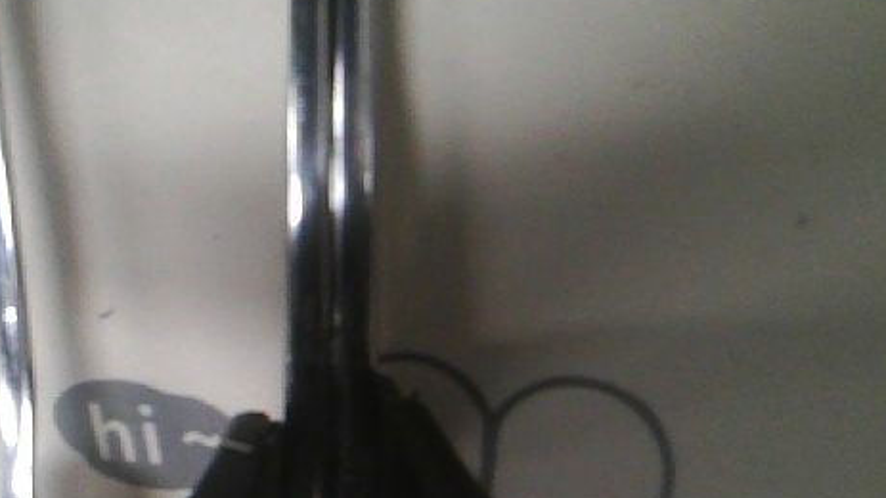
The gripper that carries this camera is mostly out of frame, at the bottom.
> Is the closest approach of the TCP's axis to the steel chopsticks at <328, 75> within 0.02 m? Return a boolean.
false
